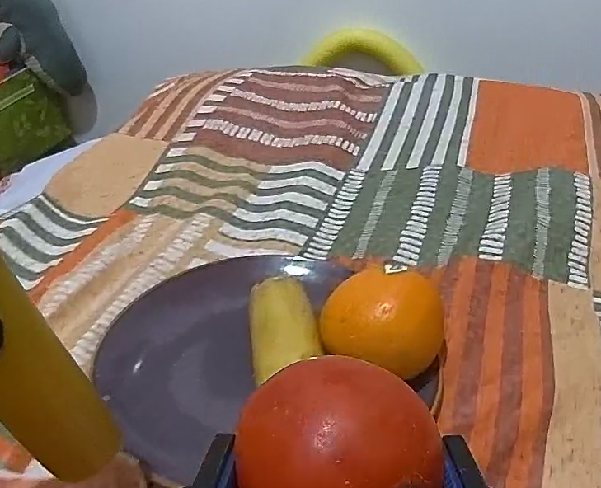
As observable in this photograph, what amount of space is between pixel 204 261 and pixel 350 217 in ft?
0.41

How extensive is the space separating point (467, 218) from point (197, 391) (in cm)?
24.6

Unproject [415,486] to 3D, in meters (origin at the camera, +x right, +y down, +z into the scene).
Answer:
(0.022, 0.047, 0.089)

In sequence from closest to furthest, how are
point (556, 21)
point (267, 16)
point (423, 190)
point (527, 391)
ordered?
point (527, 391), point (423, 190), point (556, 21), point (267, 16)

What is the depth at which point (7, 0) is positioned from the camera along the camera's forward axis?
1258 mm

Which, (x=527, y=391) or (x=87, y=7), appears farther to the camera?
(x=87, y=7)

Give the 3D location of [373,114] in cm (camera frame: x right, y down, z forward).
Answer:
(7.7, -14.4, 54.8)

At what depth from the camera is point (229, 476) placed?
0.317 ft

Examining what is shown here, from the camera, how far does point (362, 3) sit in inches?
47.37

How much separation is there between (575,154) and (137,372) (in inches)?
15.75

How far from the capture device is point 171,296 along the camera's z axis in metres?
0.33

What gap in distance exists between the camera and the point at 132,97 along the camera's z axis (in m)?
1.55

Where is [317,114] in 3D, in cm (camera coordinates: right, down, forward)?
(1.7, -14.3, 54.7)

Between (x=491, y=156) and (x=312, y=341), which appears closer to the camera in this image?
(x=312, y=341)

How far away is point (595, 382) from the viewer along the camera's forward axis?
0.781 feet

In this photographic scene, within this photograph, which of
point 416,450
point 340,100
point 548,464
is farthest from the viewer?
point 340,100

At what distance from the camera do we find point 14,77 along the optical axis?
1.37m

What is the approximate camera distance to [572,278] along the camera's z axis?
0.33 meters

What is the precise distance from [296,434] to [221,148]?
0.45m

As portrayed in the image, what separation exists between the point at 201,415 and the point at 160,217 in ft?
0.77

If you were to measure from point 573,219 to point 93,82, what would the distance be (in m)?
1.58

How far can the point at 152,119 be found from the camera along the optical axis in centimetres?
56.3
